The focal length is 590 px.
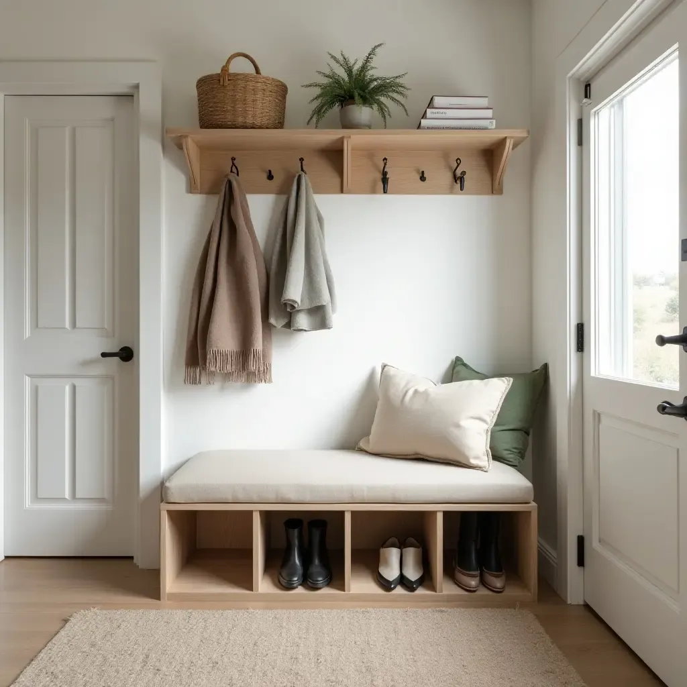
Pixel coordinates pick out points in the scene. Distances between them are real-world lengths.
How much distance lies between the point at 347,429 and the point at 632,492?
3.58ft

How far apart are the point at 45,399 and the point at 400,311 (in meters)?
1.51

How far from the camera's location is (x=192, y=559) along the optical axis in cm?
232

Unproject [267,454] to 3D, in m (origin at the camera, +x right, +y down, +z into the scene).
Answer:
(-0.29, 0.43, 2.27)

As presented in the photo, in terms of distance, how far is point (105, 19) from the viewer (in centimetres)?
235

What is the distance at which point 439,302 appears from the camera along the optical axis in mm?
2424

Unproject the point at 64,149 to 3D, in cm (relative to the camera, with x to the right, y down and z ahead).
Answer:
(-114, -80, 242)

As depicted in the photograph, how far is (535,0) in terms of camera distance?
2.33 meters

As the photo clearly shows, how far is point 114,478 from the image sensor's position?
2443 millimetres

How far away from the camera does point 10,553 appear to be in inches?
96.6

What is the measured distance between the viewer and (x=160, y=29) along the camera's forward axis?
7.73 ft

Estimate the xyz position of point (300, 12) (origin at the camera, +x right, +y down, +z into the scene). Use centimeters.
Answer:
(-17, -133, 237)

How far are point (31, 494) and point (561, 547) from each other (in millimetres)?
2106

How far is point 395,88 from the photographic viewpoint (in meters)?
2.28

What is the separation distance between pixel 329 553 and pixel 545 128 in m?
1.87

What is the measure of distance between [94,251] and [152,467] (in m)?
0.91

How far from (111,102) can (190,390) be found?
122 cm

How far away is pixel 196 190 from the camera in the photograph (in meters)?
2.37
